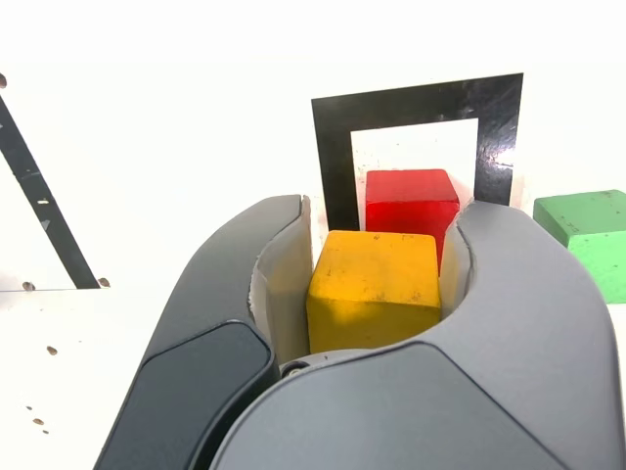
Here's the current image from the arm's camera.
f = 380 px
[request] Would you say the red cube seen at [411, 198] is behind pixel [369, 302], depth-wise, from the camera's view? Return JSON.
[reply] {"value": true}
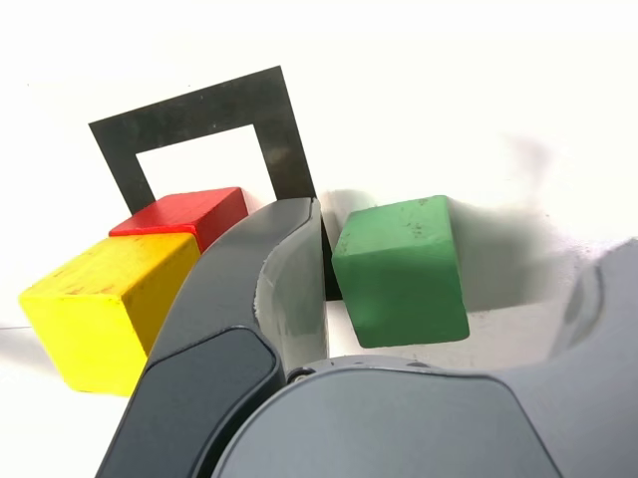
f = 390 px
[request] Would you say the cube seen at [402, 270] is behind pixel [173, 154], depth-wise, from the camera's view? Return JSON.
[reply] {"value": false}
